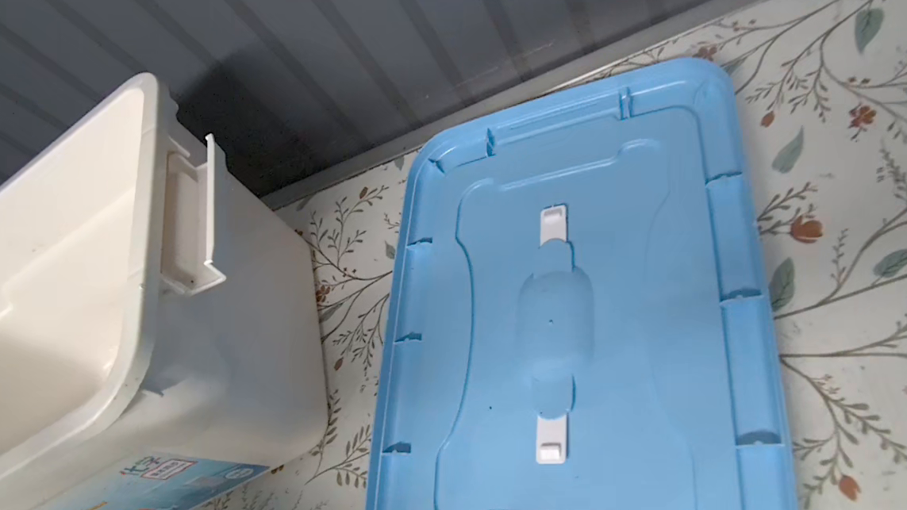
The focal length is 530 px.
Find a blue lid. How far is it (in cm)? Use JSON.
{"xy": [580, 436], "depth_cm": 31.2}
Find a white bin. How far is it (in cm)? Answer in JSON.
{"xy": [46, 337], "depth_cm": 49.4}
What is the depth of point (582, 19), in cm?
42.4
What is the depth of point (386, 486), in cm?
35.5
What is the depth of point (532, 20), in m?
0.423
